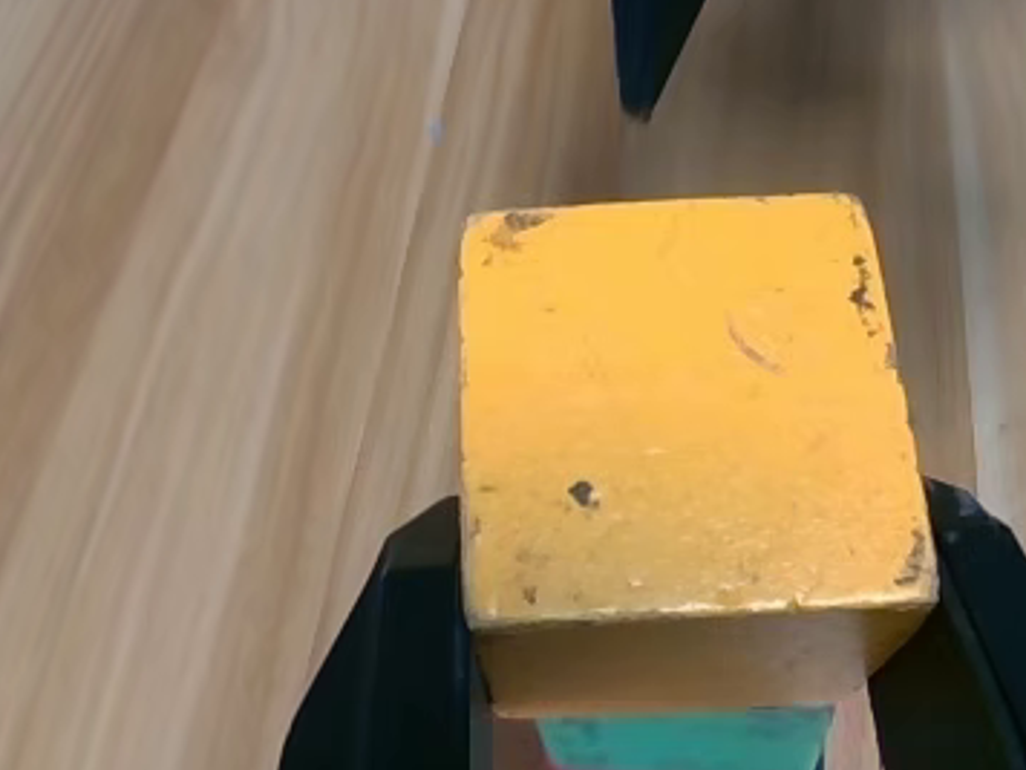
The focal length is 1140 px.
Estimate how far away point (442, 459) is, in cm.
26.0
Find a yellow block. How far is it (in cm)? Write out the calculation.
Location: (698, 534)
Edge pixels: (463, 465), (915, 447)
Apparent size = sqrt((915 - 463)^2 + (465 - 447)^2) = 452 px
Actual size ≈ 3.8 cm
Depth = focal length * actual size / apparent size = 1140 * 3.8 / 452 = 9.6 cm
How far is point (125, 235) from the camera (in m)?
0.308
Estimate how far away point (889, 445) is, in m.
0.095
